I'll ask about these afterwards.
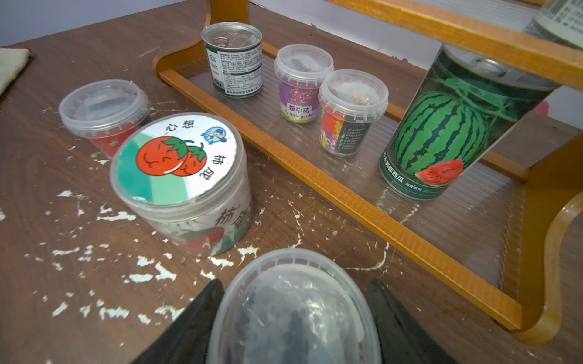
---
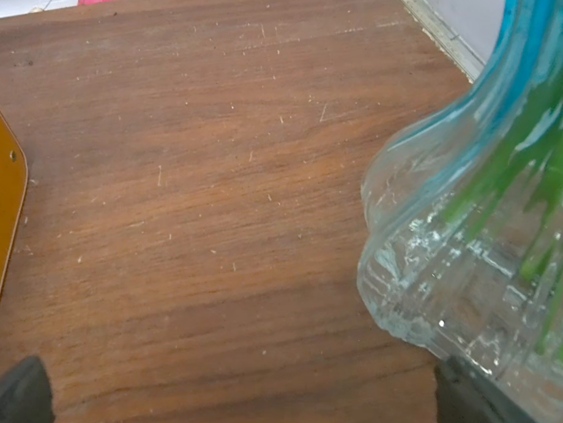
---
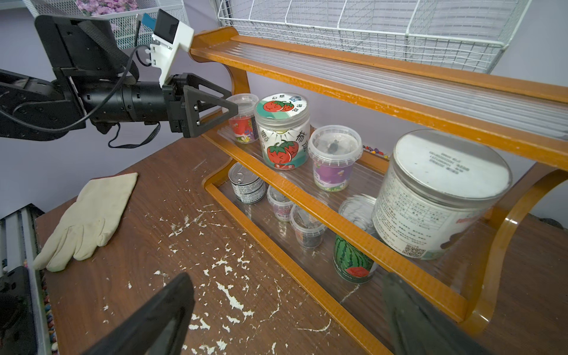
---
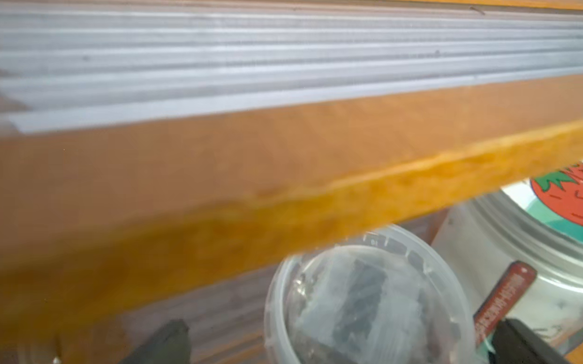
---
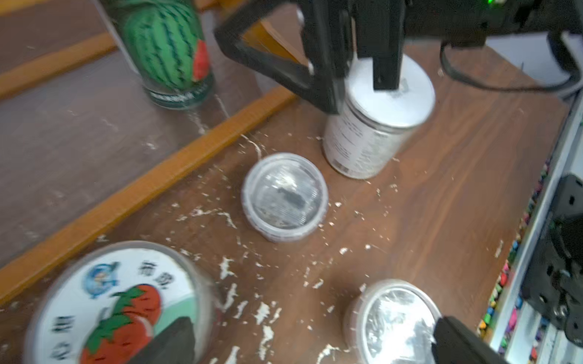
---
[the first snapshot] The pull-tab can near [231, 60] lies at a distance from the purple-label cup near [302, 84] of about 96 mm.
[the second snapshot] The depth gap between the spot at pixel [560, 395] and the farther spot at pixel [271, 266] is 47 mm.
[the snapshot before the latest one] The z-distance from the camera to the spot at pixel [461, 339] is 97 mm.
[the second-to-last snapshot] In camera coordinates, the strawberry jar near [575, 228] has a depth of 103 mm.
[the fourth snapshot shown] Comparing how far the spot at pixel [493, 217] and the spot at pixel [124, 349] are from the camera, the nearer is the spot at pixel [493, 217].
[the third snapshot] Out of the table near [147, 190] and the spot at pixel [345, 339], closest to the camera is the spot at pixel [345, 339].
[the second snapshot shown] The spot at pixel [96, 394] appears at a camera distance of 183 mm.
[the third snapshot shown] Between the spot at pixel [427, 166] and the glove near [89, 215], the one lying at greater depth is the glove near [89, 215].
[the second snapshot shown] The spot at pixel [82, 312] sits 202 mm from the camera.
